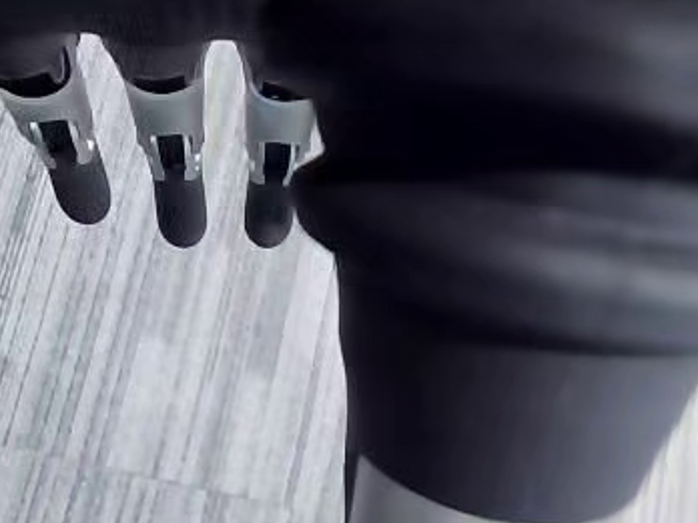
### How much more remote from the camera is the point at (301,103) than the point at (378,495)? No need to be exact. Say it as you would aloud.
Five centimetres

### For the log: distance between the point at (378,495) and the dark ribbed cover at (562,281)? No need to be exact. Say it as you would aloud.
Four centimetres

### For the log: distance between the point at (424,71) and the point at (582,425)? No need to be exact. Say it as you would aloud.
Four centimetres

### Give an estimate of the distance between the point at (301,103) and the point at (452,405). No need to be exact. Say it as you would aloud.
Eight centimetres

